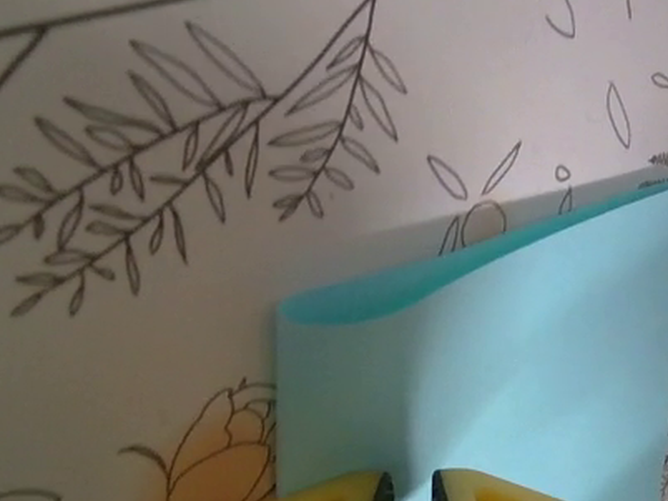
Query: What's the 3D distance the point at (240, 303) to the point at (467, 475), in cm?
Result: roughly 3.8 cm
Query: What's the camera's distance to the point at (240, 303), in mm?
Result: That's 74 mm.
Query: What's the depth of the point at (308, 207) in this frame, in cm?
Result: Maybe 7.6 cm.
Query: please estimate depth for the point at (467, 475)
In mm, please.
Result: Close to 84 mm.
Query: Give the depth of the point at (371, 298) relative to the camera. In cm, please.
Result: Maybe 8.4 cm.
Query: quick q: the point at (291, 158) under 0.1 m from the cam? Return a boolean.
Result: True
